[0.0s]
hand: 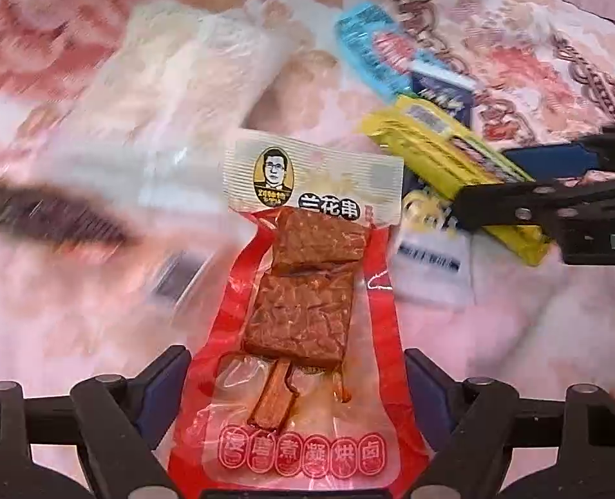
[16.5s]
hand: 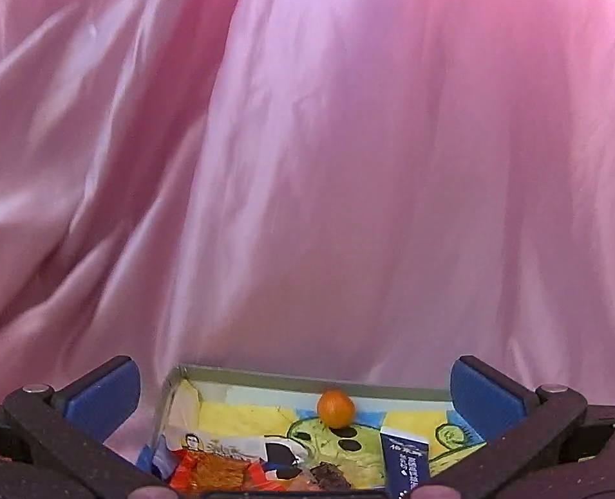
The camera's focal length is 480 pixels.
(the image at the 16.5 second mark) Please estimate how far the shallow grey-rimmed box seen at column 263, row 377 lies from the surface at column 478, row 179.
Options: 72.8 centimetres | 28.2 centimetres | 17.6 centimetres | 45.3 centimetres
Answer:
28.2 centimetres
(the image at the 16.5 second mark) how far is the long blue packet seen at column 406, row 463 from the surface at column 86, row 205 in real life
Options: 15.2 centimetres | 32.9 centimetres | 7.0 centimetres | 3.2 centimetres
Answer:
32.9 centimetres
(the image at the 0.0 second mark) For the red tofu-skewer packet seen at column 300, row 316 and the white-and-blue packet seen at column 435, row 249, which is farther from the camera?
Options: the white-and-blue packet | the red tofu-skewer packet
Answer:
the white-and-blue packet
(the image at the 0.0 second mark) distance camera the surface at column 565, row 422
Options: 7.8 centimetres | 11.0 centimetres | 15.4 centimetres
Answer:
7.8 centimetres
